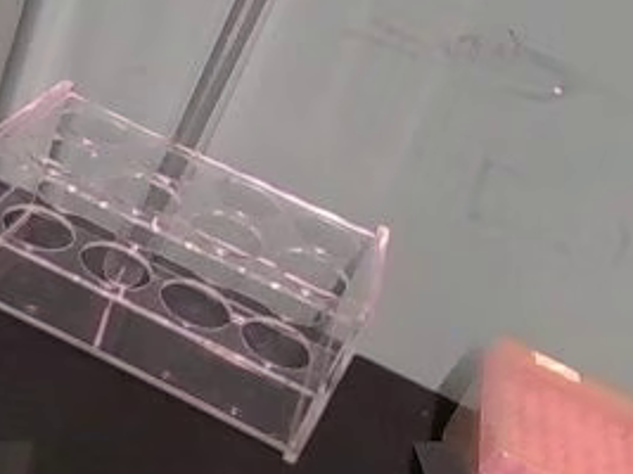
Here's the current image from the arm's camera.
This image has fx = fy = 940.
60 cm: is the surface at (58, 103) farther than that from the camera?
no
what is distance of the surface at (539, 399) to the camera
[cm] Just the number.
37.9
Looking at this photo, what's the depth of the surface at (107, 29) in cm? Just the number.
40.1
